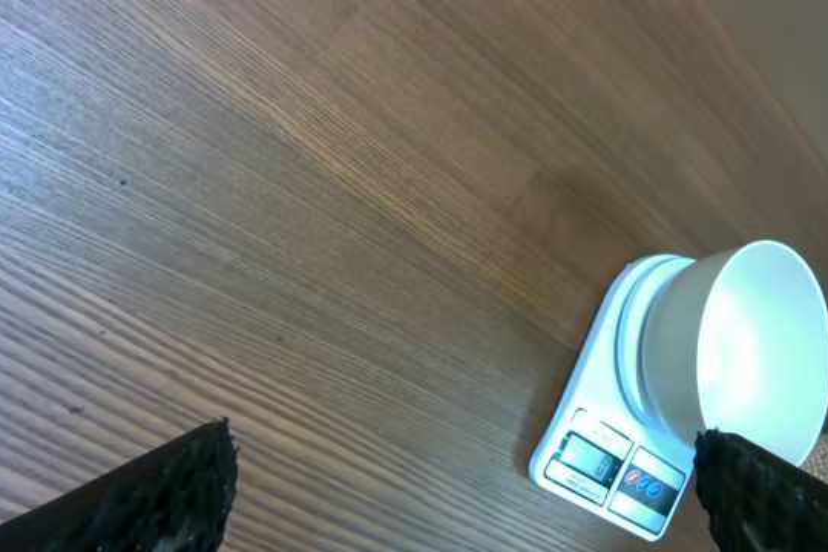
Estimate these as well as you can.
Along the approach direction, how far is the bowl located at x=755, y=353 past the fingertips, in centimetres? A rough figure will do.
Approx. 28 cm

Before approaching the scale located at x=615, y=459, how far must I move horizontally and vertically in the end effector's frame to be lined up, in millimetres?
105 mm right, 218 mm down

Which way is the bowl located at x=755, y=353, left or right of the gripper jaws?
Right

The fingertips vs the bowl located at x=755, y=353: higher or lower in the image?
Lower

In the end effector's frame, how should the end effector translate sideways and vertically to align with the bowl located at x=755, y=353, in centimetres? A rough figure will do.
23 cm right, 17 cm down

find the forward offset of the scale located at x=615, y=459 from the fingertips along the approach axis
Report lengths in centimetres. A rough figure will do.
Approx. 21 cm

